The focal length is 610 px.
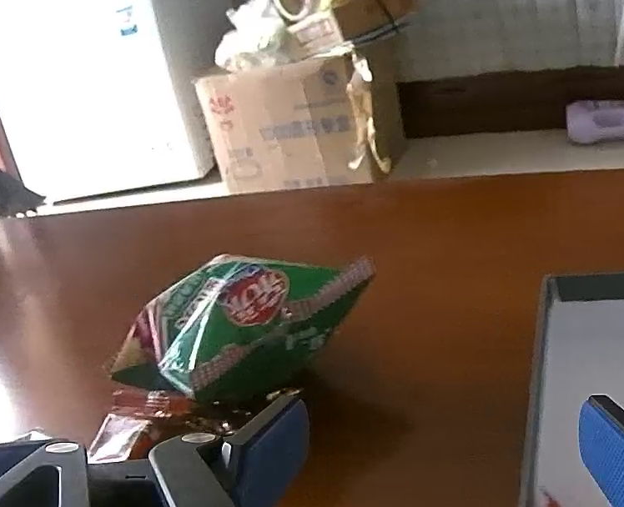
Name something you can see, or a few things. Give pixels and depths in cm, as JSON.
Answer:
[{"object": "white fridge", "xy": [99, 61], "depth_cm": 196.6}, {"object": "green snack bag", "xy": [241, 328], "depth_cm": 28.6}, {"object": "grey box", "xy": [536, 394], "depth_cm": 22.6}]

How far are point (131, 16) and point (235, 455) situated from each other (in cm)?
198.9

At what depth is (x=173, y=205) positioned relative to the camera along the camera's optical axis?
2.064 feet

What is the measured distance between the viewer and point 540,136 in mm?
1775

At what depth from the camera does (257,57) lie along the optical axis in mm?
1659

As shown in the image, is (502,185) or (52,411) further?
(502,185)

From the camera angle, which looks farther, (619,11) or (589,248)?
(619,11)

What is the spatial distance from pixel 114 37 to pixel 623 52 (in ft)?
5.239

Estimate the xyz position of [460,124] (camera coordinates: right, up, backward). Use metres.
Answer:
(0.467, 0.414, -1.913)

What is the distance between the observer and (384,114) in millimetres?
1662

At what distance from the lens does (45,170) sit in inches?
91.35

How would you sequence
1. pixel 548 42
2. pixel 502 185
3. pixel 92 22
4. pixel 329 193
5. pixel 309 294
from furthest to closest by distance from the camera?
pixel 92 22 > pixel 548 42 > pixel 329 193 > pixel 502 185 > pixel 309 294

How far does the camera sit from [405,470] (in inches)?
10.50

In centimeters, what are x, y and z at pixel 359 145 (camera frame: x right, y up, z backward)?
(11.9, 27.5, -156.9)

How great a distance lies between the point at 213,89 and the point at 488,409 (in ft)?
5.167

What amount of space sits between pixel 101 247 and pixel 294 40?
1.173 metres

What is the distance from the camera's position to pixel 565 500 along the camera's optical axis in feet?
0.720

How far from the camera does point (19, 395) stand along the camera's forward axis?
39.9 cm
